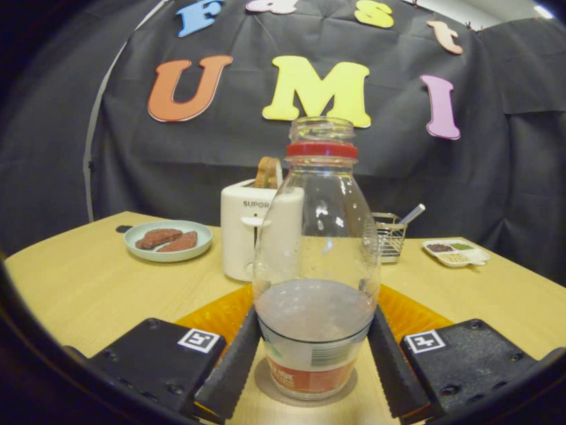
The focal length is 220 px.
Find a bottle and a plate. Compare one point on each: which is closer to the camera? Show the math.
Bottle: pixel (316, 252), depth: about 8.0 cm
Plate: pixel (476, 256), depth: about 42.0 cm
Comparison: 8.0 < 42.0
Closer: bottle
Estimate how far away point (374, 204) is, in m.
0.691
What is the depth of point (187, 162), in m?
0.621
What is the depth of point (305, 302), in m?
0.079
